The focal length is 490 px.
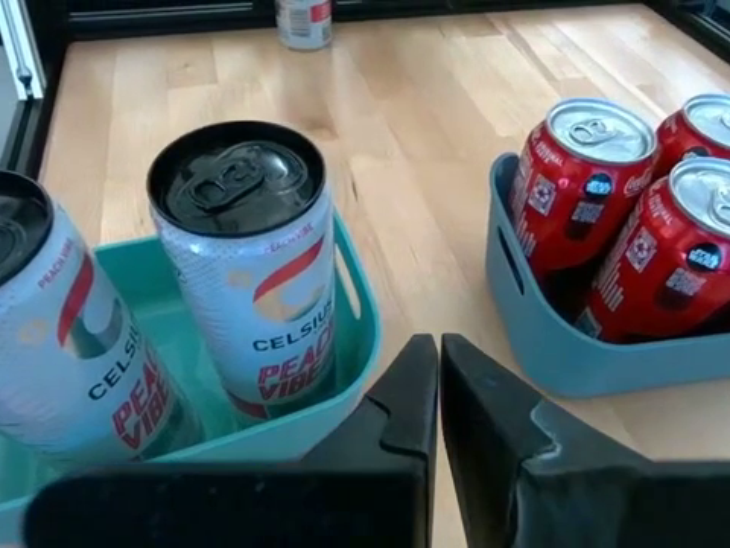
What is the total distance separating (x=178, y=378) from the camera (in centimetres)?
28.4

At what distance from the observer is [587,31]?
589 mm

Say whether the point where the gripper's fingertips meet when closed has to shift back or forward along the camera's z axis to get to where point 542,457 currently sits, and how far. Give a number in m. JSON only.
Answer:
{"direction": "back", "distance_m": 0.052}

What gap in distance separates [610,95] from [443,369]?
0.516 metres

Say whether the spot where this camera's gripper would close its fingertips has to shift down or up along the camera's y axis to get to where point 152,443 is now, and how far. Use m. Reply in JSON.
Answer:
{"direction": "down", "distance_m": 0.053}

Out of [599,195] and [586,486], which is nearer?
[586,486]

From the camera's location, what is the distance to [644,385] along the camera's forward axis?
27.1 cm

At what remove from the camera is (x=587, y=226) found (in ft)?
0.803

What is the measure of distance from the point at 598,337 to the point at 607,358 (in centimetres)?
5.1

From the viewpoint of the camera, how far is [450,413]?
0.296ft

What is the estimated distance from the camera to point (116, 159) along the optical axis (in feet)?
1.357

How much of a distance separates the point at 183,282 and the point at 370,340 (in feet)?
0.281

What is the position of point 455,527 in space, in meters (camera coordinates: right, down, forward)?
(0.045, 0.124, 0.238)

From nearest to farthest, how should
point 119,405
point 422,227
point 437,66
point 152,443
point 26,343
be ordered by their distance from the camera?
point 26,343 → point 119,405 → point 152,443 → point 422,227 → point 437,66

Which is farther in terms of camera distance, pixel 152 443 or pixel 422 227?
pixel 422 227

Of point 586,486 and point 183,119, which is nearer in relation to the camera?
point 586,486

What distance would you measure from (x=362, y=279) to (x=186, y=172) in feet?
0.317

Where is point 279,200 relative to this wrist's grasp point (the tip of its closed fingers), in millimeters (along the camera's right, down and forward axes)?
(-45, -42, 50)

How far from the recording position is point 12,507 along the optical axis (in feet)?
0.589

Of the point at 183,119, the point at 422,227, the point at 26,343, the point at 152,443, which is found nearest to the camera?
the point at 26,343

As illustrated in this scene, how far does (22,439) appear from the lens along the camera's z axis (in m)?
0.178

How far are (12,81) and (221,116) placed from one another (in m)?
0.205

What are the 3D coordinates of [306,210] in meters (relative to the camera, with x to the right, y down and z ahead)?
(-0.018, -0.020, 0.156)

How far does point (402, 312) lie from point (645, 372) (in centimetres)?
14.4

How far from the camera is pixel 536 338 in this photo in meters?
0.254

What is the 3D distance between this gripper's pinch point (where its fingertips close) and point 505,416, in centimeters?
4.2

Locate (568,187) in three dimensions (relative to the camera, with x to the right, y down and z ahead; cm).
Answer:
(10.0, -4.2, 23.4)
